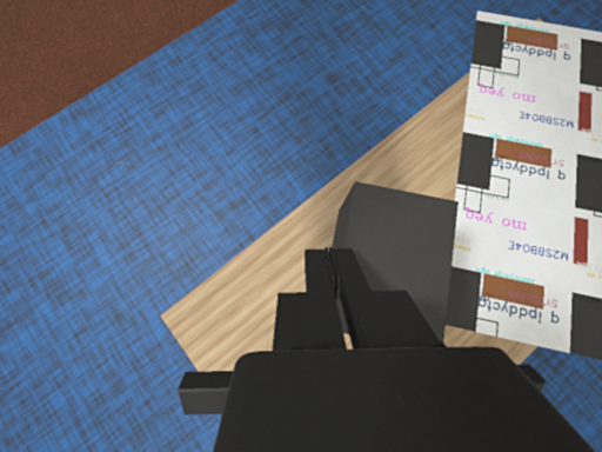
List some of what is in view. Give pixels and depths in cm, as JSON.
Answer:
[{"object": "box", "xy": [401, 245], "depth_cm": 14.7}]

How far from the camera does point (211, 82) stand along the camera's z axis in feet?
0.810

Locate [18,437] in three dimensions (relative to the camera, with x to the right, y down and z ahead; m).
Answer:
(-0.208, 0.155, 0.195)

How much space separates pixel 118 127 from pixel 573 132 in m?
0.406

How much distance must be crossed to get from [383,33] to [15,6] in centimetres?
162.5

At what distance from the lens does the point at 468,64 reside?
0.249 m

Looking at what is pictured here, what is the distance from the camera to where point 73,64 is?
1018 mm

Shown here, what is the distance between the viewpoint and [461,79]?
0.246m

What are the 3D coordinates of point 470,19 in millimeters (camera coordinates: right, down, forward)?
(165, -200, 258)

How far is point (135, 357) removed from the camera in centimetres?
20.5

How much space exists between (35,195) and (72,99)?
1.082m

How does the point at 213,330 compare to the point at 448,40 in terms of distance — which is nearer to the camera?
the point at 213,330

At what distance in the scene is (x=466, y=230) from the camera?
220 mm

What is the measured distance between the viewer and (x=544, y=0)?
0.261 m

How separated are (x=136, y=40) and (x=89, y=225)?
1180mm

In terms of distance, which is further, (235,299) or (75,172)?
(75,172)

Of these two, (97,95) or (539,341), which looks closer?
(539,341)

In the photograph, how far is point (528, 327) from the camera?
0.678 feet
